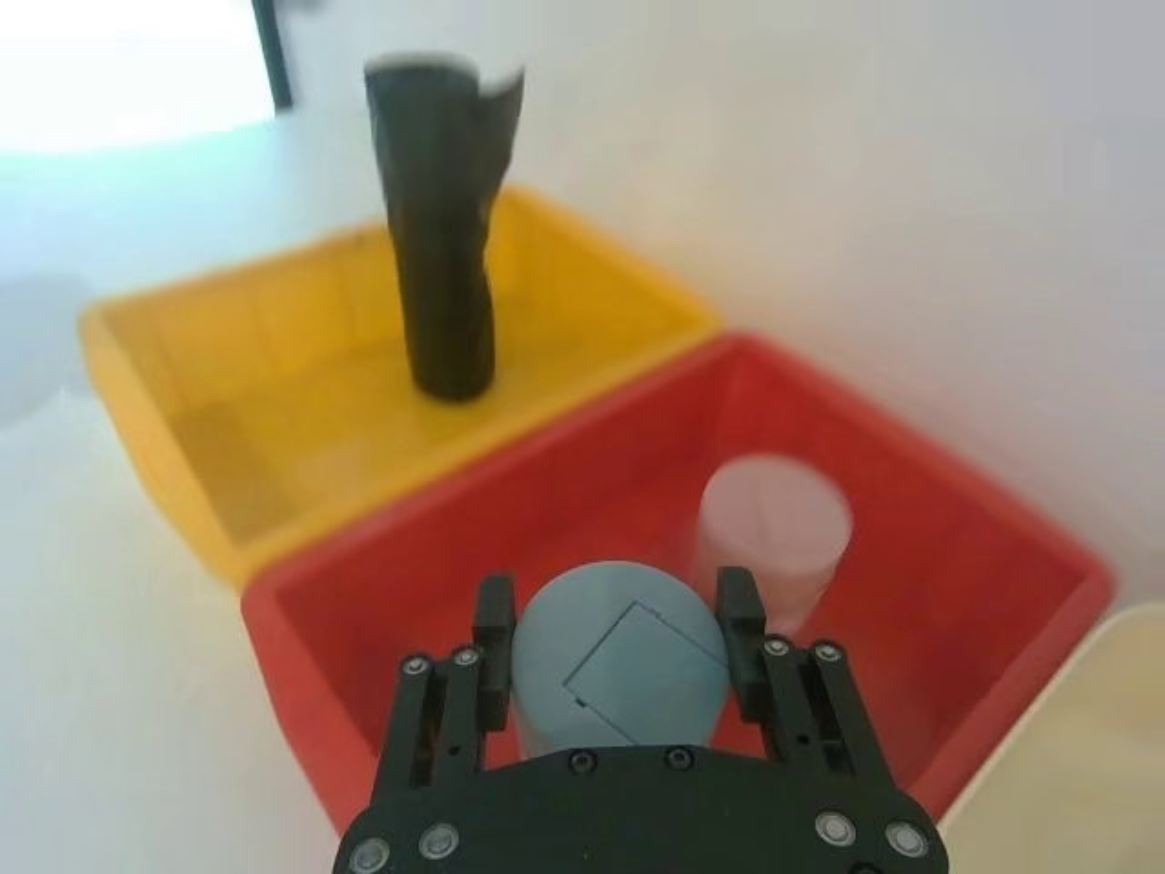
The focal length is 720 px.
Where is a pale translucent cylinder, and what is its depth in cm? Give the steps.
Location: (774, 527)
Edge pixels: (701, 497), (835, 571)
Span in pixels = sqrt((835 - 701)**2 + (571 - 497)**2) = 153 px
Physical span ~ 4.8 cm
Distance = focal length * physical span / span in pixels = 720 * 4.8 / 153 = 22.6 cm
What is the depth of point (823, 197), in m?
0.345
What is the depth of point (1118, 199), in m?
0.256
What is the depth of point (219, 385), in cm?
36.7
